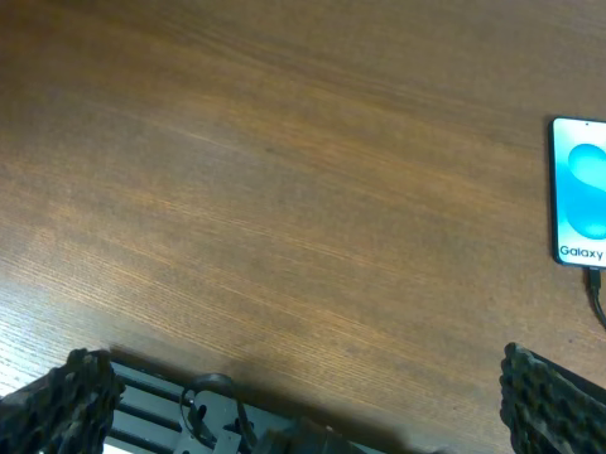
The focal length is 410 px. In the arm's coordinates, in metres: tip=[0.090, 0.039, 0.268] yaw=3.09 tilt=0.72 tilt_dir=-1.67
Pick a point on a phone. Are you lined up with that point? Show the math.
Phone: at (594, 245)
Going straight down, the gripper lands at: (296, 346)
Gap right in the image ≈ 0.287 m
Gap up in the image ≈ 0.096 m
Image right, in the arm's axes = (cos(yaw), sin(yaw)) = (cos(3.09), sin(3.09)) = (-0.999, 0.052)
Image up, in the arm's axes = (-sin(yaw), cos(yaw)) = (-0.052, -0.999)
Move = gap right × image right + gap up × image up = 0.287 × (-0.999, 0.052) + 0.096 × (-0.052, -0.999) = (-0.292, -0.081) m
New position = tip + move = (0.090, 0.039) + (-0.292, -0.081) = (-0.202, -0.042) m
Distance to move = √((-0.292)² + (-0.081)²) = 0.303 m
Lined up (within 0.02 m)? 0.303 ≥ 0.02, so no
